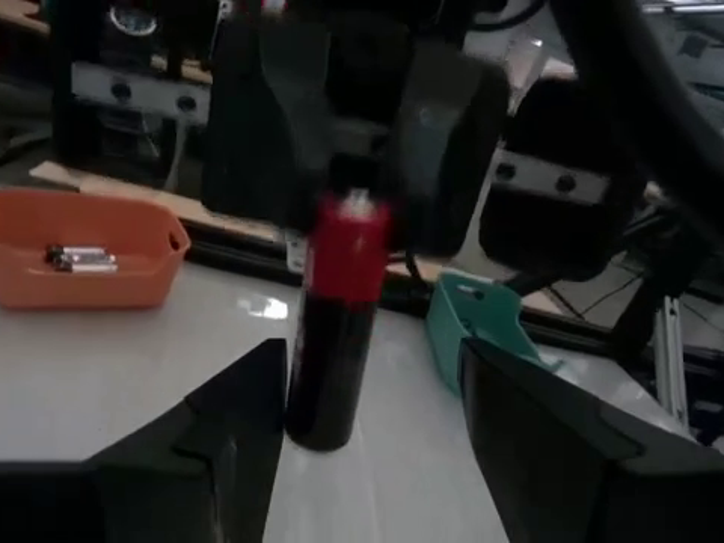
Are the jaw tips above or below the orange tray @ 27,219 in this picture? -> The jaw tips appear below the orange tray @ 27,219 in the picture.
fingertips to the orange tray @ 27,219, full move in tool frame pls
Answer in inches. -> It's 10.4 in left, 1.6 in down and 12.1 in forward.
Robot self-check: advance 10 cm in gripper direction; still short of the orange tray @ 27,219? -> Yes
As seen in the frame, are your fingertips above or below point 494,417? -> The fingertips appear above point 494,417 in the frame.
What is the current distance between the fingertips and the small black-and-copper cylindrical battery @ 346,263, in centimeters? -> That's about 3.1 cm.
